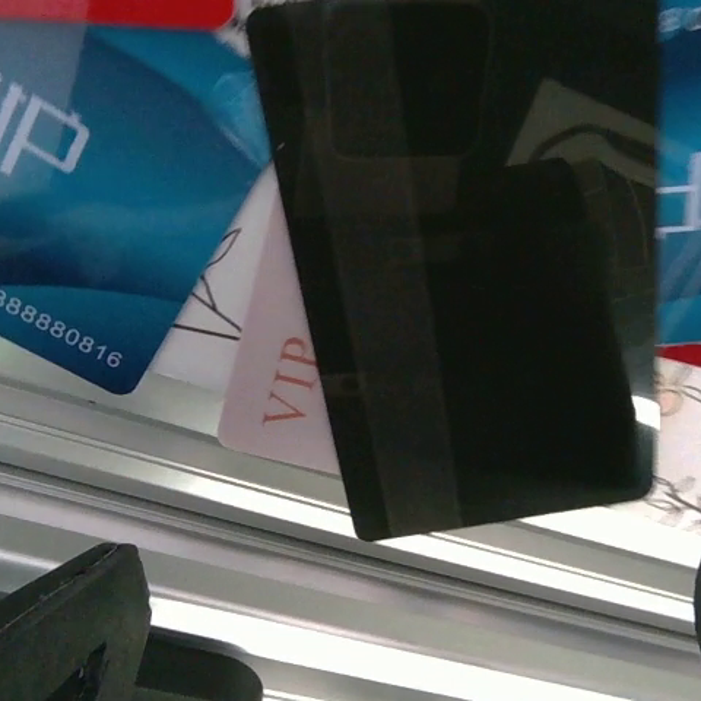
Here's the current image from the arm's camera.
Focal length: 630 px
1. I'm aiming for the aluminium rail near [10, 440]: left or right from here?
left
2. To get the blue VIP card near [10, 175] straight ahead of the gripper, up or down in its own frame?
up
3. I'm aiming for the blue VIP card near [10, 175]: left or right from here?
left
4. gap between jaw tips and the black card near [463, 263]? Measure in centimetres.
4.7 cm
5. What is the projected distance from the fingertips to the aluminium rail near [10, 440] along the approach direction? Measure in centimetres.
2.7 cm
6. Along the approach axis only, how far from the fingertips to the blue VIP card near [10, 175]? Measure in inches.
0.6 in
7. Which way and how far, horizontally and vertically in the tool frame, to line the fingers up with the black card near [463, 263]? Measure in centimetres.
right: 0.6 cm; up: 4.3 cm
